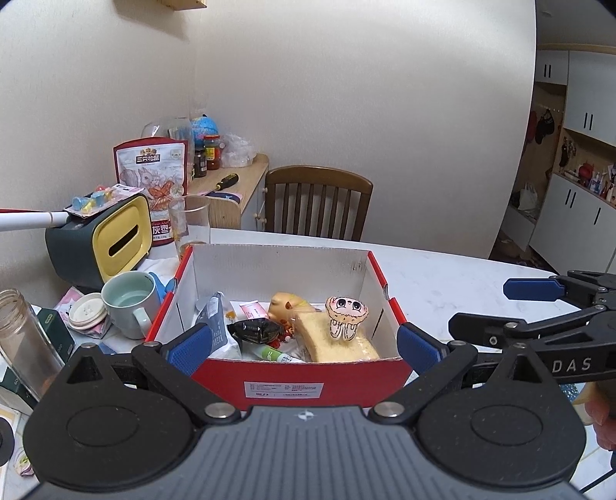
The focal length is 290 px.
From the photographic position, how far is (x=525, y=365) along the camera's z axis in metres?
0.068

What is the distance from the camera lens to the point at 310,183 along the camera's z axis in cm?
119.6

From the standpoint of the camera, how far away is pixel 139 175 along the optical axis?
0.534 m

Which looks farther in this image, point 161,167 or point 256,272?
point 161,167

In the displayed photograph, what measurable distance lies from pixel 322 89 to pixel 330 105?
3.12 inches

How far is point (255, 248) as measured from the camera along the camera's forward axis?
0.426 m

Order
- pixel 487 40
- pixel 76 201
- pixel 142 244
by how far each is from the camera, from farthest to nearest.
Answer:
pixel 487 40 > pixel 142 244 > pixel 76 201

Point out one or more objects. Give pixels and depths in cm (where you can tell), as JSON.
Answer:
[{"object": "wooden chair", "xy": [317, 204], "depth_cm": 128.1}, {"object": "snack bag", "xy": [152, 176], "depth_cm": 54.4}, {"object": "green mug", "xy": [129, 302]}, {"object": "black packet", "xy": [253, 330], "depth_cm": 35.3}, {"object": "yellow-faced tissue box", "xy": [104, 241], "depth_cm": 39.0}, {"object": "red cardboard box", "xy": [292, 379], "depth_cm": 26.2}]

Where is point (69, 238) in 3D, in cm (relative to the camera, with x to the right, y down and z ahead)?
(-38.1, -2.8, 35.1)

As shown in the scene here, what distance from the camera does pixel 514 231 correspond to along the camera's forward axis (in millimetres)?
2525

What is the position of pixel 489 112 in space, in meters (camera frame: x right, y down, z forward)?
(0.894, -0.695, 1.052)

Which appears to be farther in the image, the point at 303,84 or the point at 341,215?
the point at 341,215

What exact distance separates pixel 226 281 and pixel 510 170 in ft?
4.945

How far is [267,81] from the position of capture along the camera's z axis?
40.94 inches

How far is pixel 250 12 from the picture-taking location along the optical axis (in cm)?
87.2

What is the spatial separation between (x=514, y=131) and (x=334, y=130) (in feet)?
3.143

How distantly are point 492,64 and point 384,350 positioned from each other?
1.430 meters

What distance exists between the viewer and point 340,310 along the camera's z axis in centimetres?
33.6
